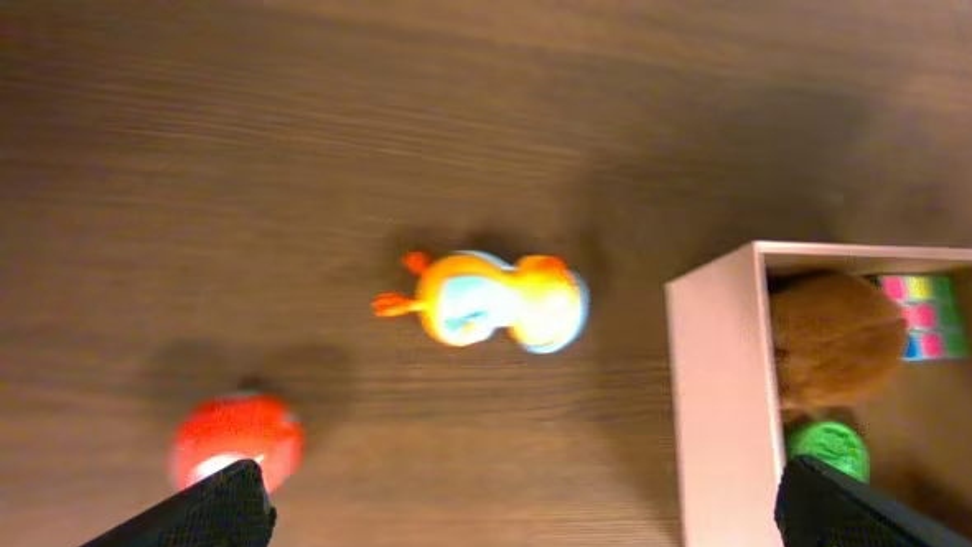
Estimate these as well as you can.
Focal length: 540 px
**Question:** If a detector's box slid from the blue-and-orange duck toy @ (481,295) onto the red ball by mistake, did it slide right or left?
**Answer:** Left.

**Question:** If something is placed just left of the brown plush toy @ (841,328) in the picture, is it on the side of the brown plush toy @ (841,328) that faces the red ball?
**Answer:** Yes.

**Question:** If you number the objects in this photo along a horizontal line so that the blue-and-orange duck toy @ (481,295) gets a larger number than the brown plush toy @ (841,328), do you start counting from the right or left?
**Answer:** Right.

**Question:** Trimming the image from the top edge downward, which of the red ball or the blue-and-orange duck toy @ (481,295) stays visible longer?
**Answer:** The red ball.

